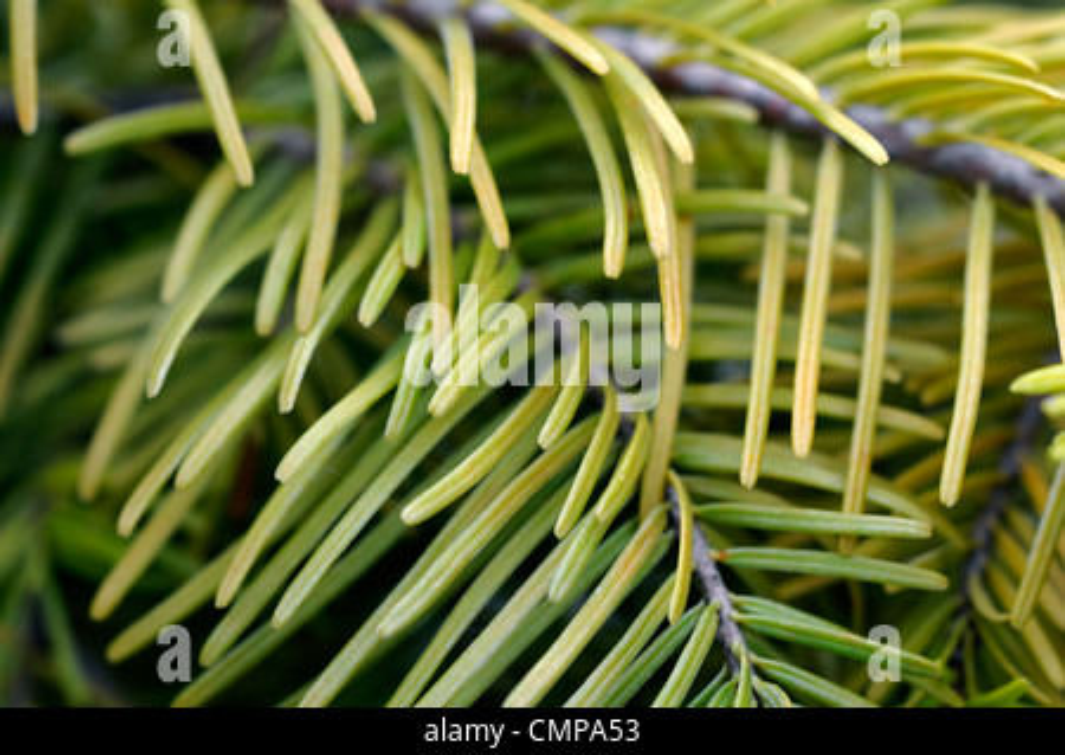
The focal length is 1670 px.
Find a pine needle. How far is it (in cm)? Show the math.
Pixel: (874, 344)
Opposite edges: (846, 552), (888, 178)
Apparent size = sqrt((888 - 846)**2 + (552 - 178)**2) = 376 px
True size ~ 3.3 cm
Distance = focal length * true size / apparent size = 1670 * 3.3 / 376 = 14.7 cm
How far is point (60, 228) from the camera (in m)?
0.181
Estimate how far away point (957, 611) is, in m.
0.146
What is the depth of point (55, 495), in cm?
16.9
